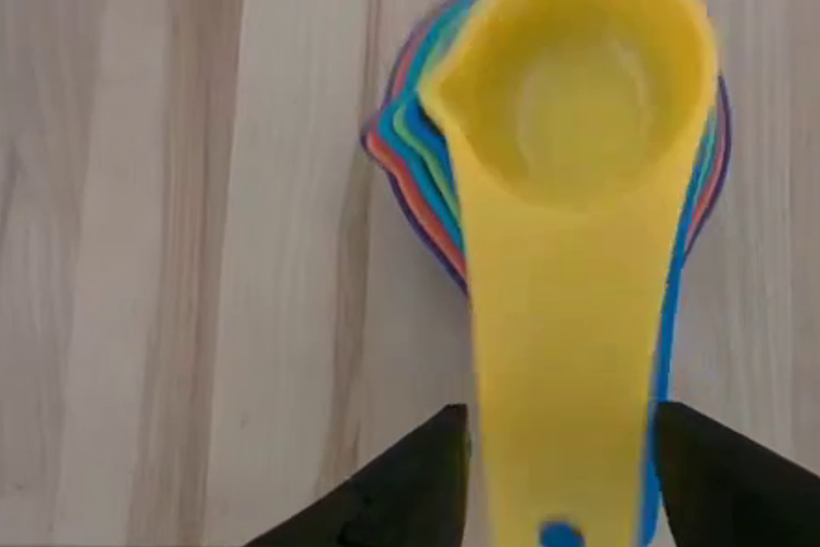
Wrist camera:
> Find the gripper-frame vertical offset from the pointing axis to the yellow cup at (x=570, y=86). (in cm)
Up by 5.8 centimetres.
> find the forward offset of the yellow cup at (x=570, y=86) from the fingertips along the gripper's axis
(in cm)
Around 3.5 centimetres.
